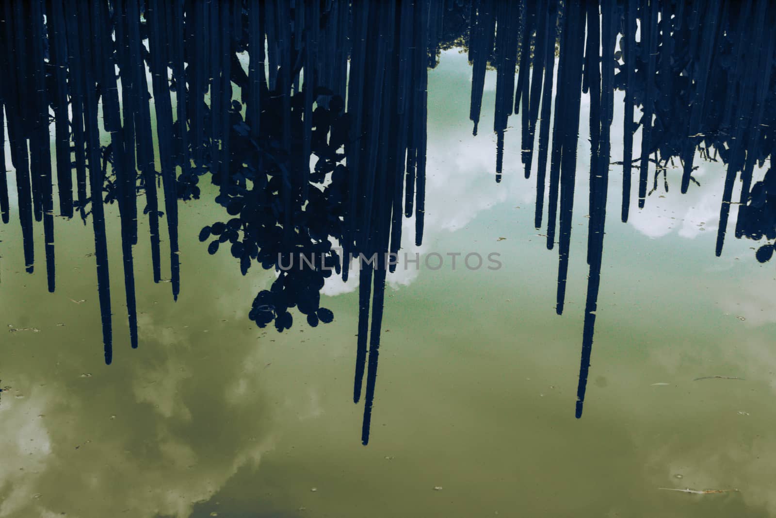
What's the physical length of the floating debris on water located at (701, 491)? (in m)

Around 0.24 meters

Estimate depth: the floating debris on water located at (701, 491). (in m)

Around 2.03 meters

